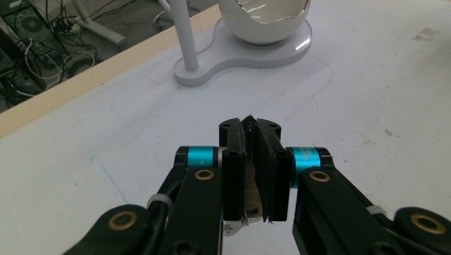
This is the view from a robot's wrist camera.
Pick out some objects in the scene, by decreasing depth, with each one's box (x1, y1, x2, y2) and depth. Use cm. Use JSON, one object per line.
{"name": "white stand", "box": [72, 0, 128, 49], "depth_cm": 139.9}
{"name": "black computer tower", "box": [0, 0, 68, 69], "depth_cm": 116.0}
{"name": "white stand", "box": [173, 20, 312, 87], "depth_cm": 36.6}
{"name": "white ceramic bowl", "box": [219, 0, 310, 45], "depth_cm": 31.1}

